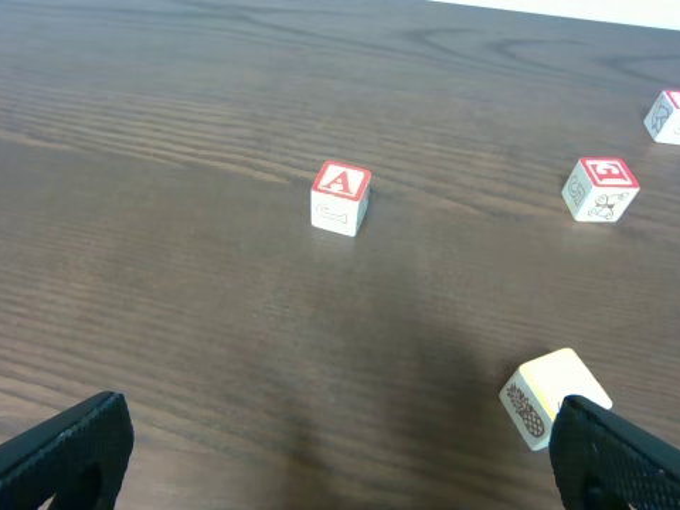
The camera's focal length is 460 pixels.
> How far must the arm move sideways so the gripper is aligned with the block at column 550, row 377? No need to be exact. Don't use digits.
right nine centimetres
